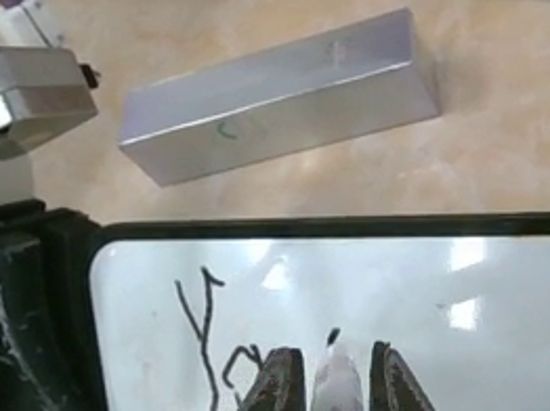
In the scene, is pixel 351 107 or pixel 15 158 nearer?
pixel 15 158

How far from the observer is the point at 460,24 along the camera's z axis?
17.40 inches

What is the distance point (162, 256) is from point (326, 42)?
196 mm

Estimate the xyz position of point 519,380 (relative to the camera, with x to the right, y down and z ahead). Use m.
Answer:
(0.063, 0.045, 0.205)

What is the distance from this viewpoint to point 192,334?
0.843 ft

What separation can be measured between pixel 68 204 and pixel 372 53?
8.62 inches

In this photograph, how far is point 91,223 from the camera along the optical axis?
30.0cm

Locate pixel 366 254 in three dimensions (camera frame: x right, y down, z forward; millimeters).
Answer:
(25, 13, 223)

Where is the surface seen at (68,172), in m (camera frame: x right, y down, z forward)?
(-0.127, -0.020, 0.530)

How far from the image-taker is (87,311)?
0.278 metres

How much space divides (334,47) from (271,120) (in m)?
0.049

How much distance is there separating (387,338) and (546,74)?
0.751ft

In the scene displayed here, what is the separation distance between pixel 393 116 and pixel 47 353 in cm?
21.8

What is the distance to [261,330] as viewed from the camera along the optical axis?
24.4cm

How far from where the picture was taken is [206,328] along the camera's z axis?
0.833 ft

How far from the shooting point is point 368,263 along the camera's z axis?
8.76 inches

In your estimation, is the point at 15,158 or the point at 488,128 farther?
the point at 488,128

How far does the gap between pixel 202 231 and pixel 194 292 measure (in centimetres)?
2.0

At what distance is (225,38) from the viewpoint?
20.68 inches

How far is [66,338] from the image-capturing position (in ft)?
0.941
